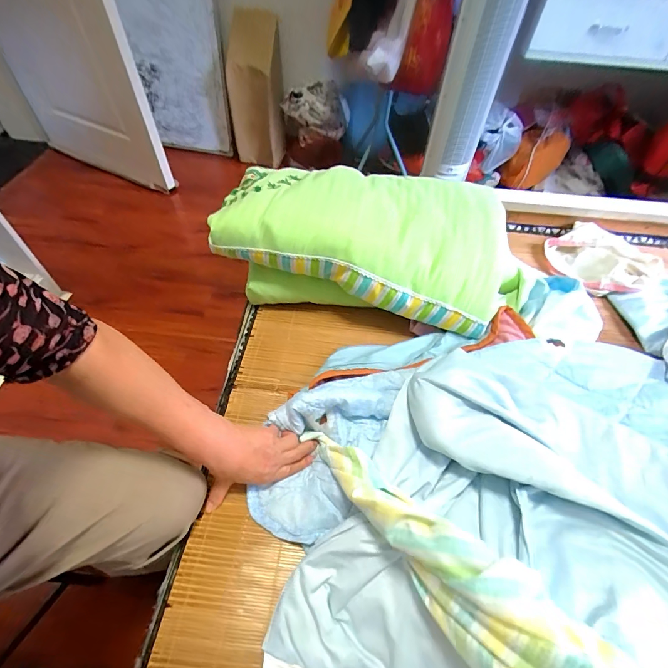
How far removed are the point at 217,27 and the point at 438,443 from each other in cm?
173.9

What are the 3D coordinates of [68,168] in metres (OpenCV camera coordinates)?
(-1.210, -0.756, 1.622)

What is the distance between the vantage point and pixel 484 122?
1.182 metres

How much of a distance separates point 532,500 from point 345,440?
0.234m

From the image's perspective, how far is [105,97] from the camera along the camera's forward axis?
4.389ft

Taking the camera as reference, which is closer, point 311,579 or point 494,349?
point 311,579

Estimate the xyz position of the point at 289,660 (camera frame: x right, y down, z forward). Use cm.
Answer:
(-5.0, 36.2, 39.4)

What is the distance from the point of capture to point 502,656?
275 millimetres

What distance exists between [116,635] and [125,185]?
5.212 feet

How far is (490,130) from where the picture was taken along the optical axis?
1241 millimetres

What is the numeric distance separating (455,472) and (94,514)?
41.7cm

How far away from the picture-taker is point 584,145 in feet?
4.707

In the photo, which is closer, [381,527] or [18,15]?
[381,527]

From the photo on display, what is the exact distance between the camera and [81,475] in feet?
1.341

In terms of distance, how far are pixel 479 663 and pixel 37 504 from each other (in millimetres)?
455

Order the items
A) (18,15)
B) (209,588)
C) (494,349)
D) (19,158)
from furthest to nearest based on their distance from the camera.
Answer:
(19,158) → (18,15) → (494,349) → (209,588)

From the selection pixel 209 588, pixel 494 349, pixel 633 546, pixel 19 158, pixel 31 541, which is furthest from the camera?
pixel 19 158

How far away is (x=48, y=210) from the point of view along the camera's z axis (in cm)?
171.6

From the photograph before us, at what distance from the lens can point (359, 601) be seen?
16.00 inches

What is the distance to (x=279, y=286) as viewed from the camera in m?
0.663

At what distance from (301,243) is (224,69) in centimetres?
136.0

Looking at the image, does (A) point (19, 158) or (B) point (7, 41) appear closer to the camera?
(B) point (7, 41)

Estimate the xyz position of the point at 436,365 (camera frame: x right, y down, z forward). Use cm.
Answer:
(14.3, 4.4, 49.5)
